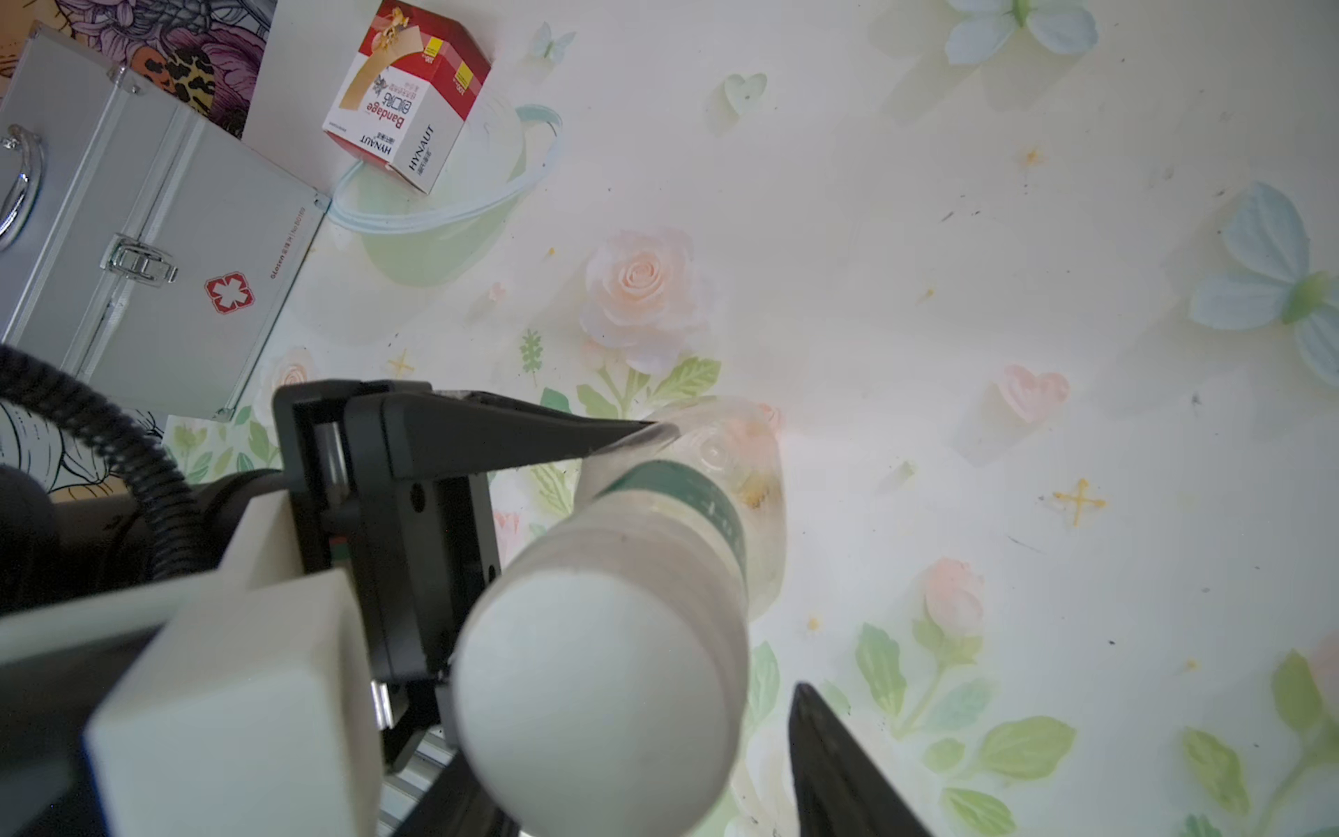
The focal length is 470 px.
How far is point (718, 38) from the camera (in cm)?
38.8
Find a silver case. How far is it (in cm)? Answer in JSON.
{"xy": [145, 239], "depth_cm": 38.9}
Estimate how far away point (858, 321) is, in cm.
33.2
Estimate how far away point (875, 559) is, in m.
0.31
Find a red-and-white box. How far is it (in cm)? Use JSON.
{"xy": [405, 95], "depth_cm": 42.0}
